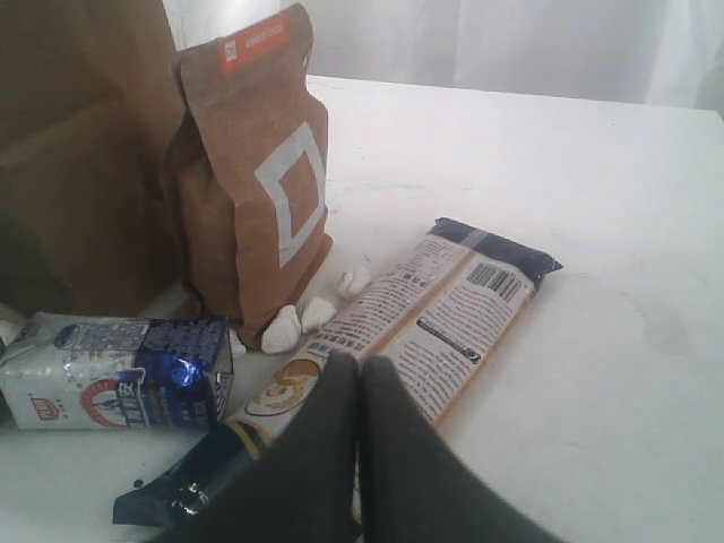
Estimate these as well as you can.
Query: What is the distance between the camera and pixel (x=638, y=312)? [millimeters] No need to be exact.
Result: 390 millimetres.
Query: Tell me how far into the scene pixel (x=70, y=324) sits, measured from the camera. [millimeters] No need to be exact.
Result: 290 millimetres.
Query: I'm trying to tell which is farther from the camera, pixel (x=360, y=143) or pixel (x=477, y=414).
Result: Pixel (x=360, y=143).
Query: What's the distance to pixel (x=267, y=257) from the camera position? [millimeters] No need to be exact.
Result: 325 millimetres.
Query: Please determine how far apart pixel (x=691, y=130) and pixel (x=267, y=257) are. [millimeters] No need to be exact.
Result: 551 millimetres.
Query: What distance separates pixel (x=24, y=234) from the camera? [millimeters] No need to be exact.
Result: 310 millimetres.
Query: What distance is pixel (x=691, y=130) from the camera at? [millimeters] No need to be exact.
Result: 640 millimetres.
